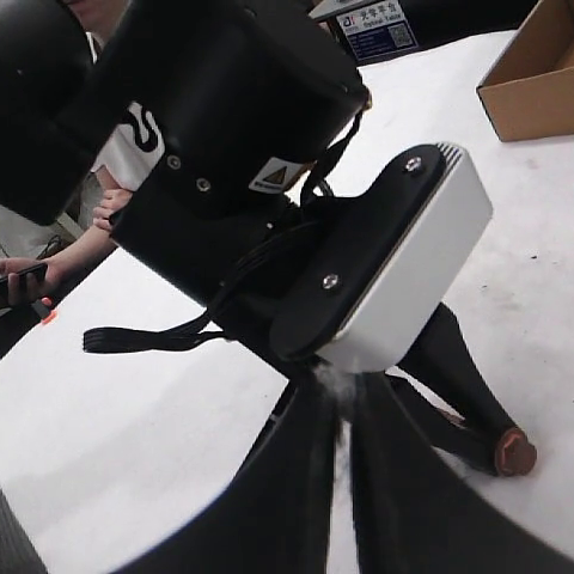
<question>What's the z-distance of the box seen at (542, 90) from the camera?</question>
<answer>385 millimetres</answer>
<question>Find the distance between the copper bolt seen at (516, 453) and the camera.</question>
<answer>240 millimetres</answer>
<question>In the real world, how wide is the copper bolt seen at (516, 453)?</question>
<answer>18 millimetres</answer>
